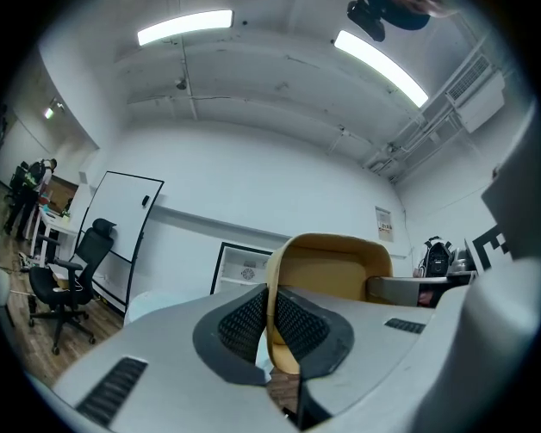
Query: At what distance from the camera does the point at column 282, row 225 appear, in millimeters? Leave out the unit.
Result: 1426
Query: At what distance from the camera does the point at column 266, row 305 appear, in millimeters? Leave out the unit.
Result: 98
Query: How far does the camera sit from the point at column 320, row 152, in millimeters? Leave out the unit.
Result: 1964
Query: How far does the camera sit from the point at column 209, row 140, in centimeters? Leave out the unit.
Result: 166.9
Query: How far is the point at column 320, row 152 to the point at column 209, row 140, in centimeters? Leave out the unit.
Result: 175.9
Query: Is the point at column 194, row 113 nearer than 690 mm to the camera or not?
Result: No
